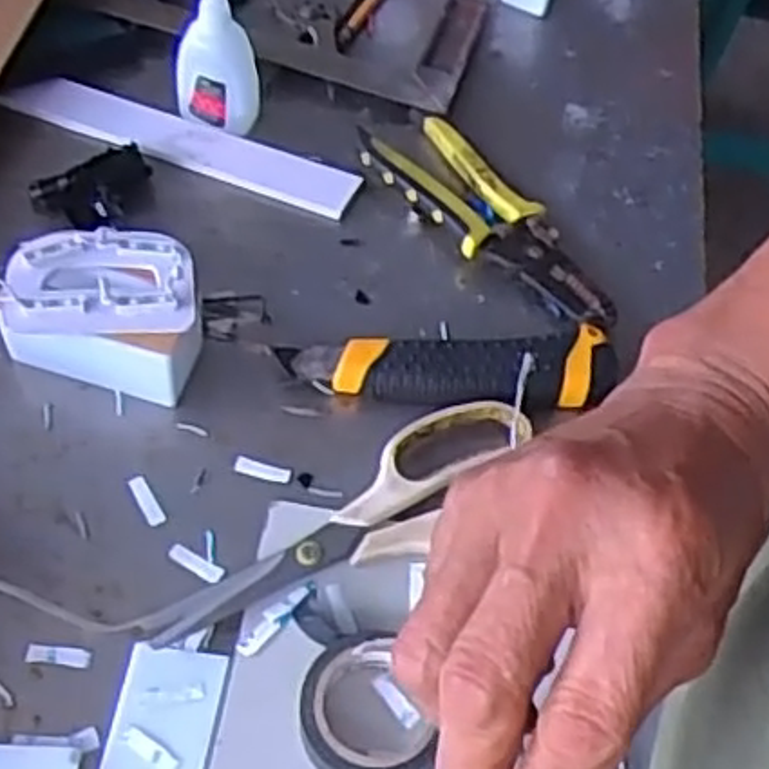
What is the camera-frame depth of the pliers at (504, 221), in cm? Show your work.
Edges: (372, 129), (594, 325)
Actual span parallel to the image plane ~ 15.8 cm
Apparent span = sqrt((594 - 372)**2 + (325 - 129)**2) = 296 px
Focal length ~ 1110 px
Depth = focal length * actual span / apparent span = 1110 * 15.8 / 296 = 59.2 cm
